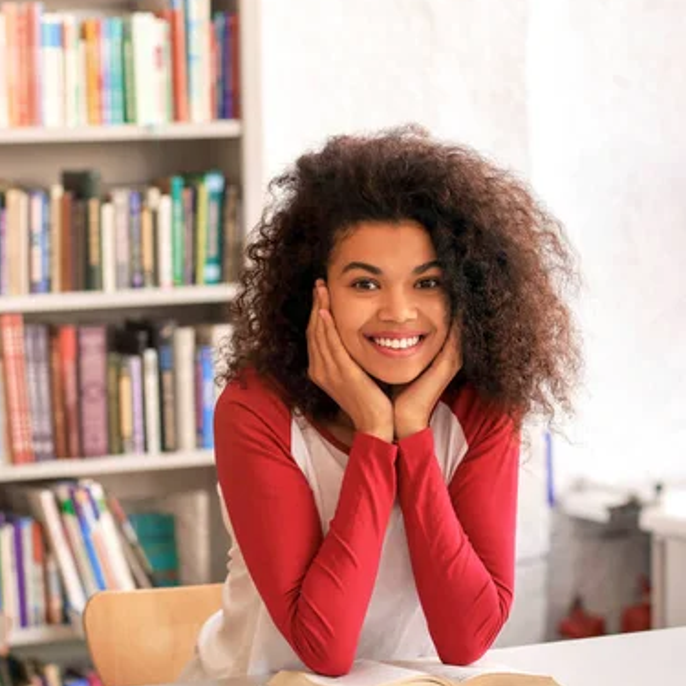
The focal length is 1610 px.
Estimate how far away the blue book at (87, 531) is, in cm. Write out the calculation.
Endpoints: (78, 486), (97, 588)
Physical size ≈ 21.6 cm
Size in pixels = √((97 - 78)² + (588 - 486)²) = 104 px
Distance from the camera = focal length × physical size / size in pixels = 1610 × 21.6 / 104 = 334.4 cm
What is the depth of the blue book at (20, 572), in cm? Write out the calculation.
Endpoints: (20, 516), (25, 626)
Physical size ≈ 22.6 cm
Size in pixels = √((25 - 20)² + (626 - 516)²) = 110 px
Distance from the camera = focal length × physical size / size in pixels = 1610 × 22.6 / 110 = 330.8 cm
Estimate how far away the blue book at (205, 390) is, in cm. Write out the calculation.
Endpoints: (205, 345), (208, 449)
Physical size ≈ 22.1 cm
Size in pixels = √((208 - 205)² + (449 - 345)²) = 104 px
Distance from the camera = focal length × physical size / size in pixels = 1610 × 22.1 / 104 = 342.1 cm
